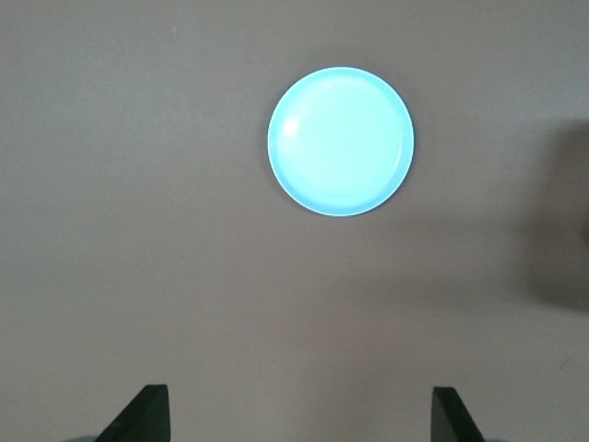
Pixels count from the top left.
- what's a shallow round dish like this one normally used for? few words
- Serving or holding food
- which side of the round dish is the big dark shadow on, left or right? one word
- Right
- depth from camera for the point at (431,310)
- 60.9 cm.
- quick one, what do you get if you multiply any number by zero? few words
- Always zero
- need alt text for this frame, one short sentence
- A light blue round dish sits on a plain grey surface in front of two dark gripper fingers.
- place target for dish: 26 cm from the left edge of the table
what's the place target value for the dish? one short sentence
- The place target is 26 cm from the left edge of the table.
- Can you tell if the blue plate at (341,142) is more than 100 cm away from the camera? True or false?
- False.
